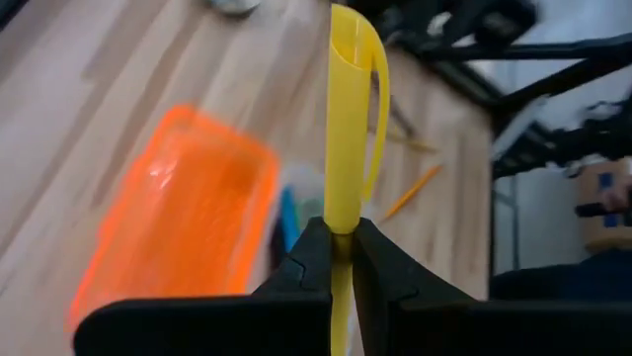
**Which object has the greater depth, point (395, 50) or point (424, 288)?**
point (395, 50)

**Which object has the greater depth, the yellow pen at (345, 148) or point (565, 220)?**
point (565, 220)

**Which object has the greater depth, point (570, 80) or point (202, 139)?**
point (570, 80)

